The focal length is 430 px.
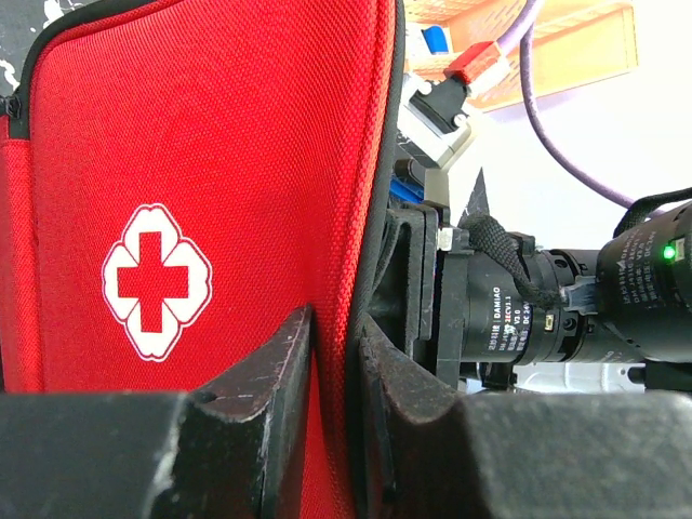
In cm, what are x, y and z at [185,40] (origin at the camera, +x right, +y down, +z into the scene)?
(-6.4, -9.3, 17.6)

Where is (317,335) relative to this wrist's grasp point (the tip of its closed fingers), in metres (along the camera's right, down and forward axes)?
(-0.004, 0.003, -0.022)

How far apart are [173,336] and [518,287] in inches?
6.17

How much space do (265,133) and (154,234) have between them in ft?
0.237

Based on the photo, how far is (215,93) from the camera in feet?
0.559

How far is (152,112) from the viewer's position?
0.187 m

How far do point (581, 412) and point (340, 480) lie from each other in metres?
0.101

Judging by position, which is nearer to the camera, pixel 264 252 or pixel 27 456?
pixel 27 456

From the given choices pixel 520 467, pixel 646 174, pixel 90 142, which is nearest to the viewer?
pixel 520 467

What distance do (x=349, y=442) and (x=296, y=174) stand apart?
3.54 inches

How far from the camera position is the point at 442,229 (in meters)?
0.175

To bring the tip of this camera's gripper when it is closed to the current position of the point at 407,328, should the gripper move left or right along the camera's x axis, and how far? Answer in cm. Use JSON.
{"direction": "right", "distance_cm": 2.9}

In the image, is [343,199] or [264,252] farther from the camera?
[264,252]

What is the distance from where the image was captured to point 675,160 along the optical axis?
663mm

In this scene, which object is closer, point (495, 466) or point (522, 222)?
point (495, 466)

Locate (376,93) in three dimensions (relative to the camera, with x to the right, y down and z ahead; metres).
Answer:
(0.011, -0.048, 0.120)

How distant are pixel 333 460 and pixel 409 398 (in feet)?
0.196

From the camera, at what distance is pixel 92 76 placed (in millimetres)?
204

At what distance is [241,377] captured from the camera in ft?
0.277

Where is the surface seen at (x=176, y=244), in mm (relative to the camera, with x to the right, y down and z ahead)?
(-70, -8, 184)

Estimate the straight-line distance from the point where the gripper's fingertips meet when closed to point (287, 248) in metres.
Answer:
0.030

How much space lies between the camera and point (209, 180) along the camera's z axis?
0.174 m

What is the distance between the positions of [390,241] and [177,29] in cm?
12.8

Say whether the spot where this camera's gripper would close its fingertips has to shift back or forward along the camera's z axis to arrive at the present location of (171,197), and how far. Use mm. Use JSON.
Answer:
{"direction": "forward", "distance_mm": 35}

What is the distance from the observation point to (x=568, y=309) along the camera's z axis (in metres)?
0.192

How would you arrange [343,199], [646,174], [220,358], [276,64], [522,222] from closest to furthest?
[343,199] < [276,64] < [220,358] < [646,174] < [522,222]

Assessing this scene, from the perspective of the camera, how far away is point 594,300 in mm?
191
